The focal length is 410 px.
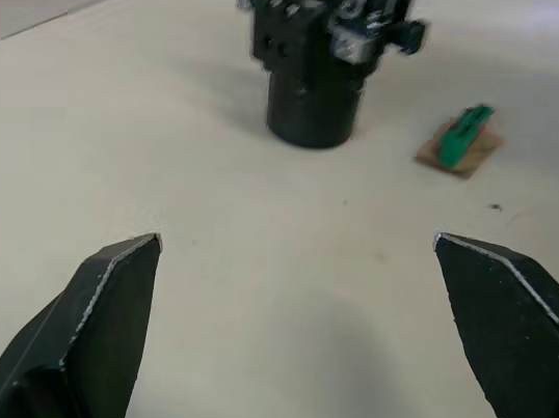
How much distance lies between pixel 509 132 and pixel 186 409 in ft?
0.715

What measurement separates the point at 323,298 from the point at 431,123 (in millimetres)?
137

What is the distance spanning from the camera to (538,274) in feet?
0.240

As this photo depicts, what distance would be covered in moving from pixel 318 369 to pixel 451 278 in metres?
0.051

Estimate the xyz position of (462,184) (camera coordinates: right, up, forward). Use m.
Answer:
(0.086, 0.012, 0.194)

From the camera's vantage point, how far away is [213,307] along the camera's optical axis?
134 mm

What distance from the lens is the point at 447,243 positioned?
9.8 cm

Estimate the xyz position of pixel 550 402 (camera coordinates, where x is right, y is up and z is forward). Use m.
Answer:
(0.042, -0.030, 0.063)

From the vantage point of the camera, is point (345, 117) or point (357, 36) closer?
point (357, 36)

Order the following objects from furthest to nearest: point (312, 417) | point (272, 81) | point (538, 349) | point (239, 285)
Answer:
1. point (272, 81)
2. point (239, 285)
3. point (312, 417)
4. point (538, 349)

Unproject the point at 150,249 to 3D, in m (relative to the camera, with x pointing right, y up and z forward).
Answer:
(-0.030, -0.009, 0.093)

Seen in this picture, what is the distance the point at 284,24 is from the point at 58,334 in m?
0.148

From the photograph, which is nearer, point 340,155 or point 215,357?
point 215,357

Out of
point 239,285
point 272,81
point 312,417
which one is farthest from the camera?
point 272,81

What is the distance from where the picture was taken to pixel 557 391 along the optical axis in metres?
0.062

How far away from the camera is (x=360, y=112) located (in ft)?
0.768

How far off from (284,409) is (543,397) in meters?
0.068

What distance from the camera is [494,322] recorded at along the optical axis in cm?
7.8

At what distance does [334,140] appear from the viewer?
20.6 centimetres

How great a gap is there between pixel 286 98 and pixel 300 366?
12.2 cm

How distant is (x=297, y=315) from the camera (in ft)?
0.443

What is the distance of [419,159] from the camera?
206 millimetres

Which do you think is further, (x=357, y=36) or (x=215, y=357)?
(x=357, y=36)
